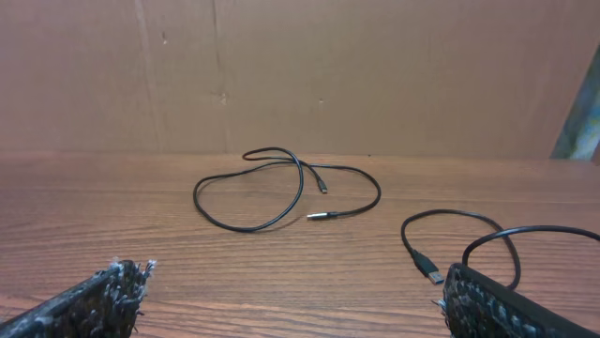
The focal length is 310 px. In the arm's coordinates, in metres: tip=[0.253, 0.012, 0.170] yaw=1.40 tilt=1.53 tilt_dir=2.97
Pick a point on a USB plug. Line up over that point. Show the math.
USB plug: pixel (431, 273)
Where the gripper would land: below the picture
Gap right in the picture ≈ 0.145 m
Gap up in the picture ≈ 0.176 m
Picture right, in the arm's axes = (cos(yaw), sin(yaw)) = (cos(1.40), sin(1.40)) = (0.170, 0.985)
Picture up, in the arm's axes = (-sin(yaw), cos(yaw)) = (-0.985, 0.170)
Move = gap right · picture right + gap up · picture up = 0.145 · (0.170, 0.985) + 0.176 · (-0.985, 0.170) = (-0.149, 0.173) m
New position = tip + move = (0.253, 0.012) + (-0.149, 0.173) = (0.104, 0.185) m
Length of the move = √((-0.149)² + 0.173²) = 0.228 m
Lined up before the move (within 0.02 m)? 0.228 ≥ 0.02, so no
